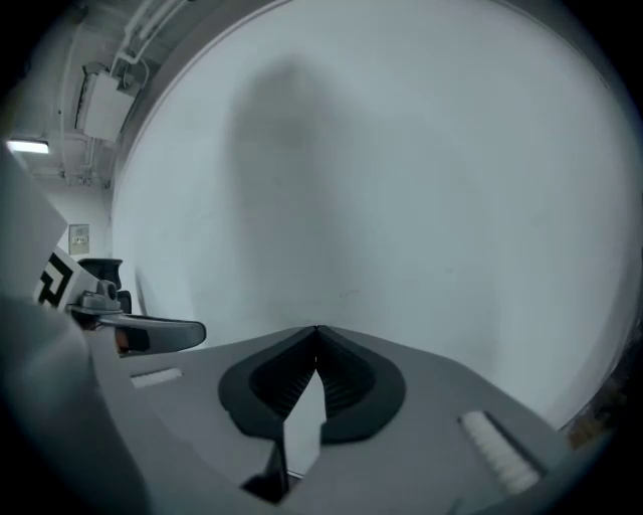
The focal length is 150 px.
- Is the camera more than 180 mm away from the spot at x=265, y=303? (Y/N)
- Y
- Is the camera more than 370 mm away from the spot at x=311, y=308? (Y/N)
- N
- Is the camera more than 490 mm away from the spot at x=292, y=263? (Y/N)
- N
